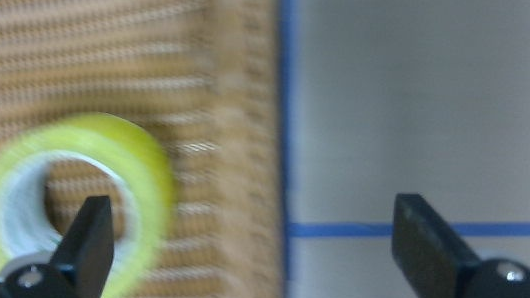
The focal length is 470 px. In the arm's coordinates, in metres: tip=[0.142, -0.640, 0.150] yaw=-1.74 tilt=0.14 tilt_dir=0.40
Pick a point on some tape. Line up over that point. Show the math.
Tape: pixel (13, 227)
Spot straight below the gripper: (257, 150)
Error right in the image ≈ -0.148 m
Error up in the image ≈ -0.051 m
Image right, in the arm's axes = (cos(yaw), sin(yaw)) = (cos(-1.74), sin(-1.74)) = (-0.168, -0.986)
Image up, in the arm's axes = (-sin(yaw), cos(yaw)) = (0.986, -0.168)
Move = error right × image right + error up × image up = -0.148 × (-0.168, -0.986) + (-0.051) × (0.986, -0.168) = (-0.025, 0.154) m
Goal = tip + move = (0.142, -0.640) + (-0.025, 0.154) = (0.117, -0.486) m
Distance to move = √((-0.025)² + 0.154²) = 0.156 m
Lined up before moving (within 0.02 m)? 0.156 ≥ 0.02, so no
